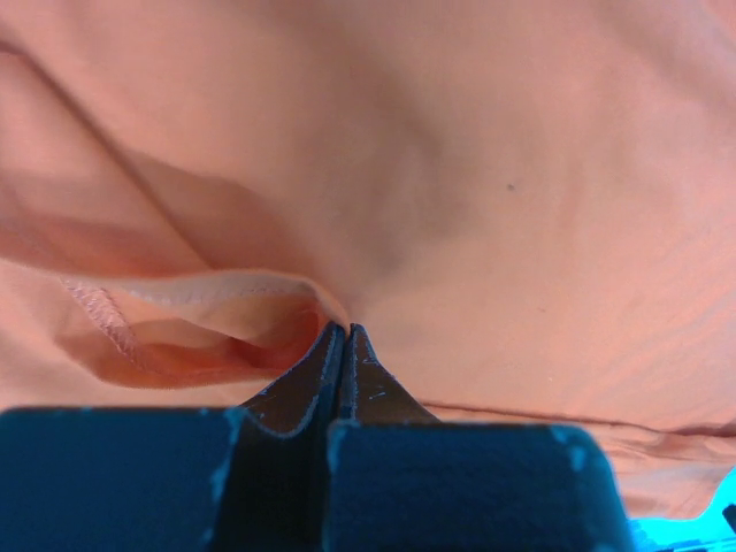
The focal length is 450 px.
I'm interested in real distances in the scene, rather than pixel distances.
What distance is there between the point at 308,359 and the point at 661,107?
14.0 cm

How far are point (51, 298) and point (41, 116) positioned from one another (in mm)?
55

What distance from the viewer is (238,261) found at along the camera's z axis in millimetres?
145

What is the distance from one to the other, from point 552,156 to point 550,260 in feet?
0.152

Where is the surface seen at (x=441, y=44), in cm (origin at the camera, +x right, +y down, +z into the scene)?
(2.0, -6.2, 11.8)

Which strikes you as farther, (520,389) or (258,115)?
(520,389)

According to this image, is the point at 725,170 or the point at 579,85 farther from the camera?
the point at 725,170

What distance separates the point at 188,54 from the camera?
106 mm

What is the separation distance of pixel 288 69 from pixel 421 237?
7.0 cm

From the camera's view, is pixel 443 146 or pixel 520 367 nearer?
pixel 443 146

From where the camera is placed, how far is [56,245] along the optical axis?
124 mm

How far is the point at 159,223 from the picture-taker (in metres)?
0.129

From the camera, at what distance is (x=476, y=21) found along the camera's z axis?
0.117m

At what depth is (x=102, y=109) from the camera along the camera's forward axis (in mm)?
109

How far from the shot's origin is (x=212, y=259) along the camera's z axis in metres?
0.142

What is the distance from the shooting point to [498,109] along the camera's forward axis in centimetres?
13.3

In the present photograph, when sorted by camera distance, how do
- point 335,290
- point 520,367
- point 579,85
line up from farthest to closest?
point 520,367 > point 335,290 > point 579,85

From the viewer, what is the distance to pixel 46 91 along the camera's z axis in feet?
0.339

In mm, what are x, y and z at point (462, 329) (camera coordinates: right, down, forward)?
(41, 22, 193)

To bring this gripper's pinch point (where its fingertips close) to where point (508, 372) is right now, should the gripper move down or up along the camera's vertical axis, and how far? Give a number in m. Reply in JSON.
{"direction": "down", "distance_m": 0.028}

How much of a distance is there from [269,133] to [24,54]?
0.183 feet

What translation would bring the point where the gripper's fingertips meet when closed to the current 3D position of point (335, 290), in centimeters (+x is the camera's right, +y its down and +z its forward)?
(-0.5, -1.4, 1.3)

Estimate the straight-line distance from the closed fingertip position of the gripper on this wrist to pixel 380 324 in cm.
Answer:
3.2

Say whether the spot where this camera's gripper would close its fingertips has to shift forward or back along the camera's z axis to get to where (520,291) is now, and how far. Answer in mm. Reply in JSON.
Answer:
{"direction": "forward", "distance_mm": 37}

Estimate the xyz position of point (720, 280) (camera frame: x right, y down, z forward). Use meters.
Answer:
(0.171, 0.001, 0.214)

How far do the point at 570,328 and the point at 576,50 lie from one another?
0.413 ft

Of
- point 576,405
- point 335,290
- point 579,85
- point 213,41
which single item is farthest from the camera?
point 576,405
